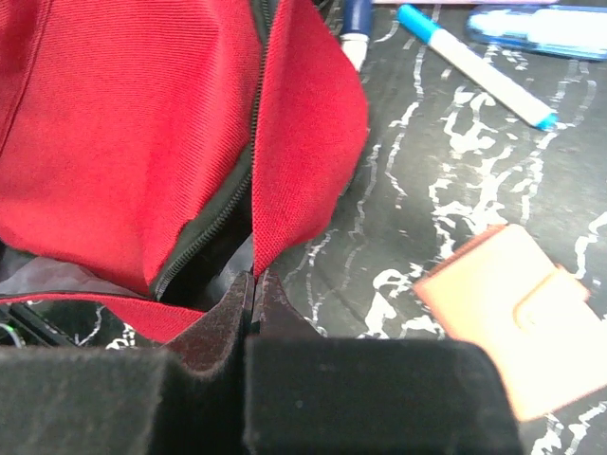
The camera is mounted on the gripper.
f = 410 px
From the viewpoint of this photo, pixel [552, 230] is 0.269 metres away.
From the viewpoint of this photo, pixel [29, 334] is 0.415 metres away.
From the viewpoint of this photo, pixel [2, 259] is 0.289 metres away.
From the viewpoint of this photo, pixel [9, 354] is 0.032 metres away.
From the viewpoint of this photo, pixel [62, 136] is 0.232 metres away.
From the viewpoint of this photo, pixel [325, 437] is 0.030 metres away.
